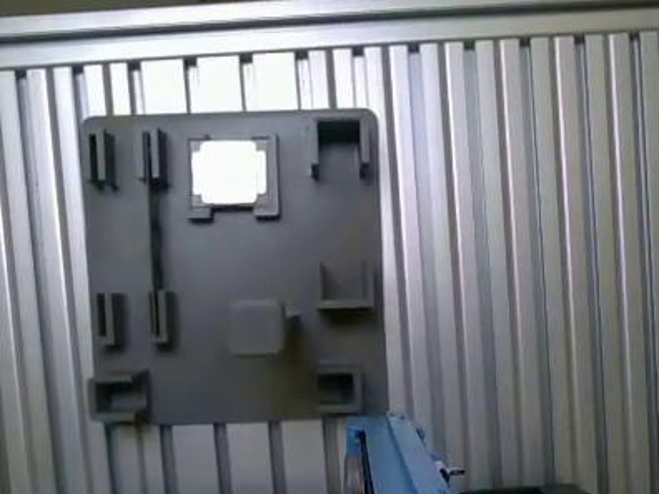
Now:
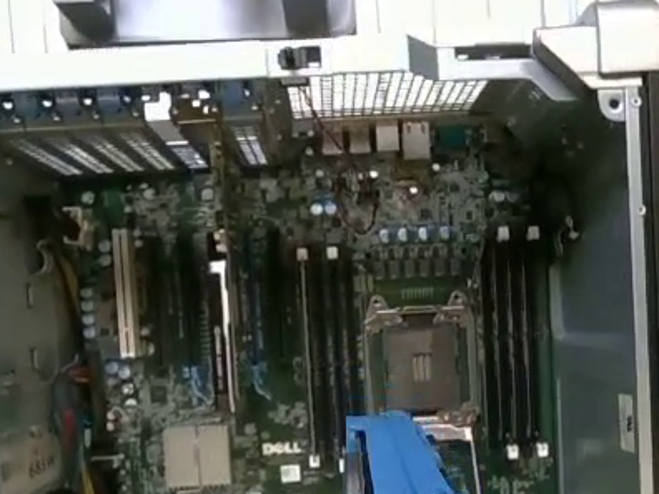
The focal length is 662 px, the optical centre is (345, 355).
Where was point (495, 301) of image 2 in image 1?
out of view
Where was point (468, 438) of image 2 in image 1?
out of view
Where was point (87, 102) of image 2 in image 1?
out of view
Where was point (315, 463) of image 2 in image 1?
out of view
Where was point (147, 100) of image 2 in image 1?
out of view
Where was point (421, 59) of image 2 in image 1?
out of view
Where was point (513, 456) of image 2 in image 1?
out of view
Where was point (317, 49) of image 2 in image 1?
out of view
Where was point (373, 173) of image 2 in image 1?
out of view
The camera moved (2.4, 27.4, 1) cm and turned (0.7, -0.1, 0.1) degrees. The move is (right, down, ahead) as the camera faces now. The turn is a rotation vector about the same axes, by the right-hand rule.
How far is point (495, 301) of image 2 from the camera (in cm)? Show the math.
In image 1: out of view, so can't triangulate
Depth ≈ 46.0 cm
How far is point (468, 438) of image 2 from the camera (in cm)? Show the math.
In image 1: out of view, so can't triangulate
Depth ≈ 45.7 cm
